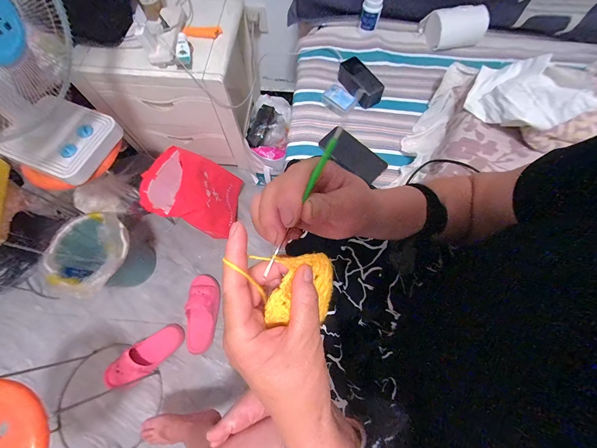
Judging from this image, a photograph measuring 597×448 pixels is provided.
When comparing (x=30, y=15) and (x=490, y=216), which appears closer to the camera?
(x=490, y=216)

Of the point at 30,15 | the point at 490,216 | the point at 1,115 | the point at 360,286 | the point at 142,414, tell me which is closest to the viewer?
the point at 490,216

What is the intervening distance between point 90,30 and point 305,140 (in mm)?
789

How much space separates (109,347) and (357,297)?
3.287 ft

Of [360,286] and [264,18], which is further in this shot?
[264,18]

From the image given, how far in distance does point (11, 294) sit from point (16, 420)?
77.8 cm

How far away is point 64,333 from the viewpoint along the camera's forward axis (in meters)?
0.992

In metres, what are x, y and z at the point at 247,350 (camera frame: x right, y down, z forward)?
(-0.033, 0.082, 0.171)

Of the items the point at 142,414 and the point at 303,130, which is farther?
the point at 142,414

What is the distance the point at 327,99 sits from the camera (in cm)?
67.9

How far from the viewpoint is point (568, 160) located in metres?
0.265

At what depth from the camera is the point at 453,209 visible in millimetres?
362

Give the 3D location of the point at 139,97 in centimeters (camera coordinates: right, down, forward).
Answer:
(-54.9, -43.6, 90.9)

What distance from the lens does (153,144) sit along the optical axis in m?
1.105

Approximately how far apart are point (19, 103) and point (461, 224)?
109.6 cm

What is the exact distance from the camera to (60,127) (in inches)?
29.72

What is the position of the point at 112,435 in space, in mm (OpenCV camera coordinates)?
(-624, 711, 886)

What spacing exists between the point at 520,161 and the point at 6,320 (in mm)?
1745

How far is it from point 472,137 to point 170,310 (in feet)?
3.652

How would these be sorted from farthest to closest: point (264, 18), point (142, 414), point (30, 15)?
1. point (264, 18)
2. point (142, 414)
3. point (30, 15)

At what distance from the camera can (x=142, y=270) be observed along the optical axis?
1.076 meters

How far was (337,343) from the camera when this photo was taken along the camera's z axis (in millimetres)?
438

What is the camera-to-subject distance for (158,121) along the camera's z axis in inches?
39.56
